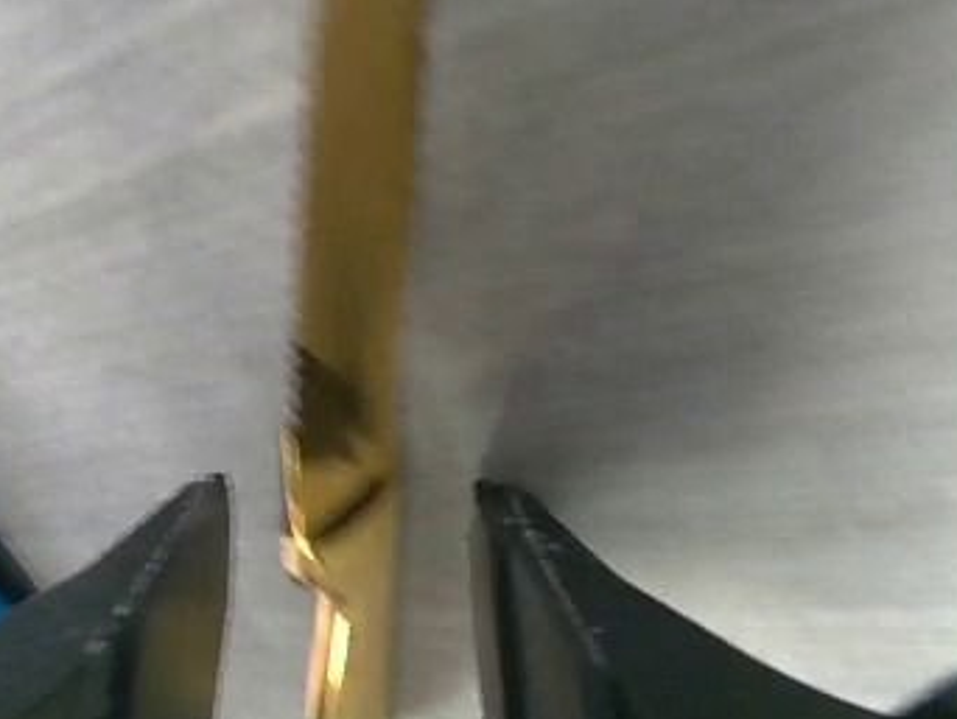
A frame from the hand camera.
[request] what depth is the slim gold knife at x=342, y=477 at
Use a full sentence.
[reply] The range from the camera to the slim gold knife is 14.3 cm.
